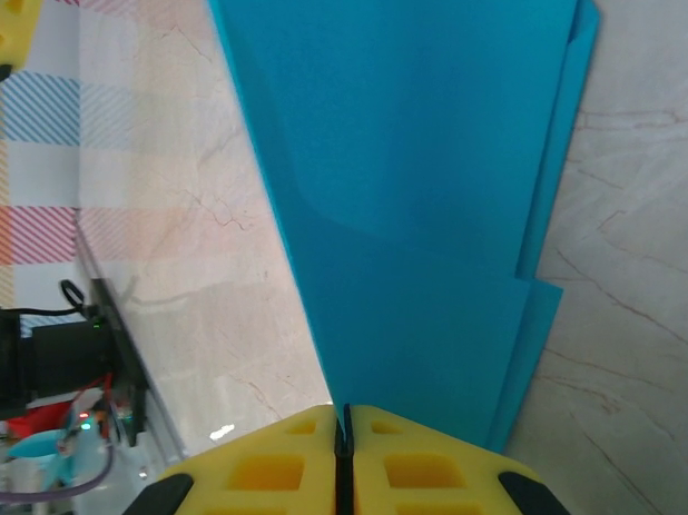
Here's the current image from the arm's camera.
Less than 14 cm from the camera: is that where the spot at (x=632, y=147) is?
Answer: yes
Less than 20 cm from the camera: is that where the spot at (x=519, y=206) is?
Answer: yes
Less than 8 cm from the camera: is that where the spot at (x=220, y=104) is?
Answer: no
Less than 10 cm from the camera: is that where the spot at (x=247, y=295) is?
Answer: no
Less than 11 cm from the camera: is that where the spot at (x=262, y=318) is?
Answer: no
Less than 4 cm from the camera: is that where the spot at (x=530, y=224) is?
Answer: no
